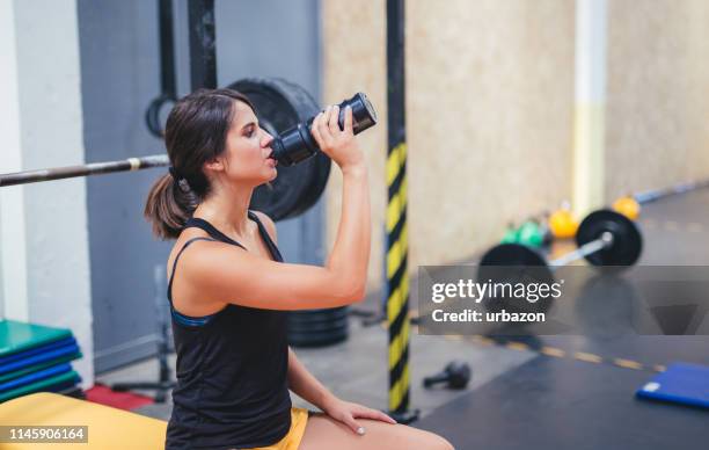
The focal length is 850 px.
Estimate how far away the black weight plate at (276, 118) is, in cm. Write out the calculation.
Opposite edges: (264, 78), (291, 219)
True size: about 36.7 cm
Size in the image = sqrt((291 - 264)^2 + (219 - 78)^2) = 144 px
Depth = focal length * true size / size in the image = 850 * 36.7 / 144 = 216.6 cm
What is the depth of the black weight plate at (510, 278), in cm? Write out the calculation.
Opposite edges: (476, 279), (554, 279)
True size: about 33.9 cm
Size in the image = 554 - 476 = 78 px
Depth = focal length * true size / size in the image = 850 * 33.9 / 78 = 369.4 cm
